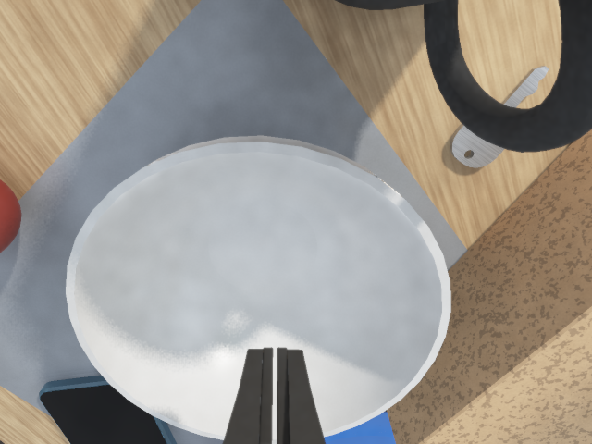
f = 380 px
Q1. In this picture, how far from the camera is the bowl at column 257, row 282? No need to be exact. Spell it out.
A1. Eight inches.

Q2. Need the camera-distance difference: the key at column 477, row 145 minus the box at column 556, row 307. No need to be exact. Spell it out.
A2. One inch.

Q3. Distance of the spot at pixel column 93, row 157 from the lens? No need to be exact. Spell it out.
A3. Seven inches.

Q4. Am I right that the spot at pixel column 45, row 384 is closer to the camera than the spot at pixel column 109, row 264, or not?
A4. No.

